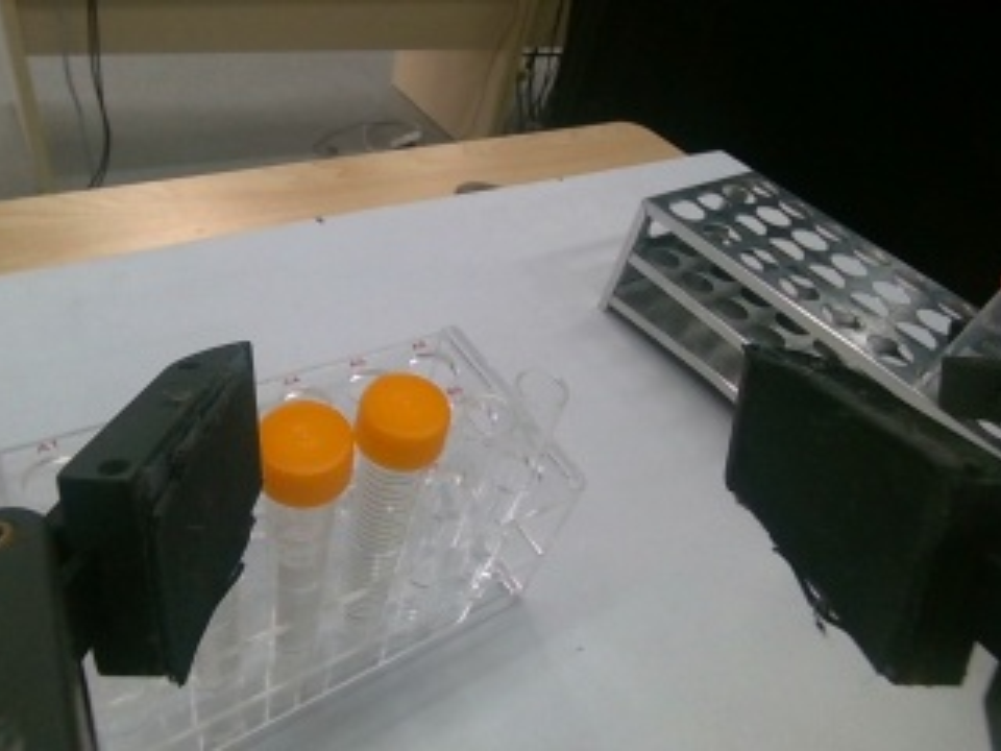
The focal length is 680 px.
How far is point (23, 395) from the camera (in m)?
0.286
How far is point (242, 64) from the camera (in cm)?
223.3
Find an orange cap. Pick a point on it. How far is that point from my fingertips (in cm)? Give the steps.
Where the fingertips would meet: pixel (485, 387), depth ≈ 11.2 cm
Orange cap: pixel (301, 430), depth ≈ 14.2 cm
Forward = object depth - fingertip depth = 14.2 - 11.2 = 3.0 cm
Right of the fingertips ≈ -3.6 cm
Down from the fingertips ≈ 0.9 cm
Straight-line distance = √(forward² + right² + down²) = √(3.0² + (-3.6)² + 0.9²) = 4.8 cm
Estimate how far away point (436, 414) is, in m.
0.152
